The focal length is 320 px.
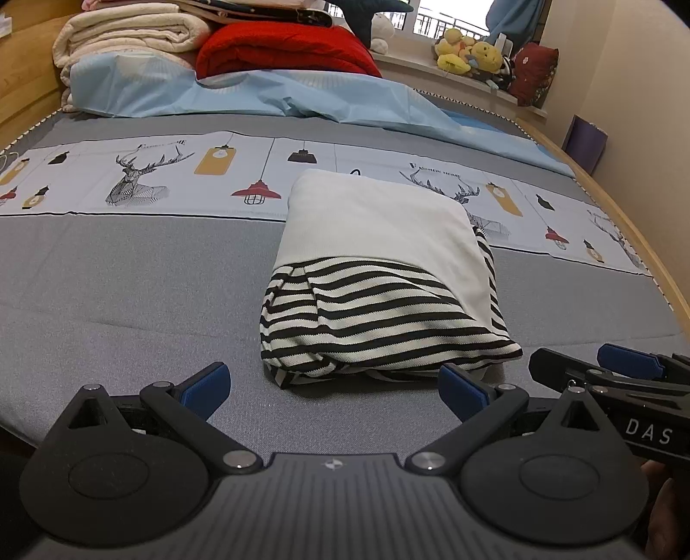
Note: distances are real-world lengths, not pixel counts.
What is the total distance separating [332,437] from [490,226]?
1.546ft

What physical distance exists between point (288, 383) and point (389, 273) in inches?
5.39

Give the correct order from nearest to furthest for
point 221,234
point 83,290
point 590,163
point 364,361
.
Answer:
point 364,361 → point 83,290 → point 221,234 → point 590,163

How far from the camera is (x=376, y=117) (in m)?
0.773

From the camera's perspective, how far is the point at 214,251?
0.382 metres

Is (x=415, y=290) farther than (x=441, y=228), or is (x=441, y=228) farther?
(x=441, y=228)

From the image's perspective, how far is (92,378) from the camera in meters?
0.238

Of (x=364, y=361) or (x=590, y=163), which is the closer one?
(x=364, y=361)

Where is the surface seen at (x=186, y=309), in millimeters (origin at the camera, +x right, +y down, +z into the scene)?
(-160, 22, 316)

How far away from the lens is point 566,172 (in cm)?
89.0

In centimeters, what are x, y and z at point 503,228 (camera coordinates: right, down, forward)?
(31.7, -11.6, 54.1)

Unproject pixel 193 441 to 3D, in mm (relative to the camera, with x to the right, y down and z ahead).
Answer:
(-33, 36, 63)

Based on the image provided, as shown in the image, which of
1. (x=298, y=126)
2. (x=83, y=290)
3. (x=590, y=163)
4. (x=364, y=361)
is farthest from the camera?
(x=590, y=163)

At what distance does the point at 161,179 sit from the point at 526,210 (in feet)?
2.490

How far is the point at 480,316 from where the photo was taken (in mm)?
317

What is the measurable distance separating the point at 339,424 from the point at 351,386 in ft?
0.134

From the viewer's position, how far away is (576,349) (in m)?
0.360

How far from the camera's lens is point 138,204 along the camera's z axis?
16.67 inches

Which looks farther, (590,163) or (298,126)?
(590,163)

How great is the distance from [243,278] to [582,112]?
1.603 m

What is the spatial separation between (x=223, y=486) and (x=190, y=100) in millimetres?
969

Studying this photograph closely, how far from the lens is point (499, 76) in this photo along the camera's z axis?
1168 mm

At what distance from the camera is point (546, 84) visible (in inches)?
41.54
